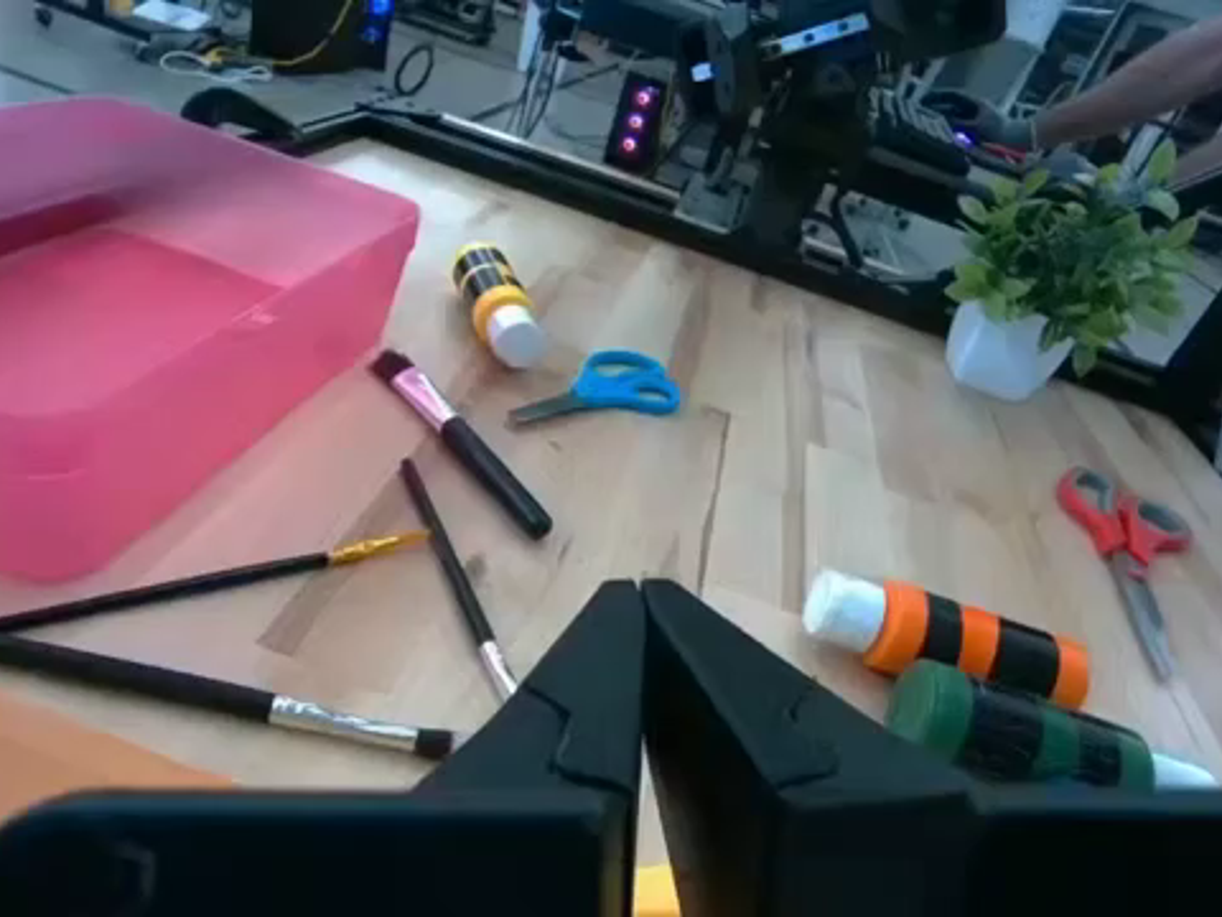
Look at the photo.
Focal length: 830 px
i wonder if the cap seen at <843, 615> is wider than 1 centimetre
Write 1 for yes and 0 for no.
1
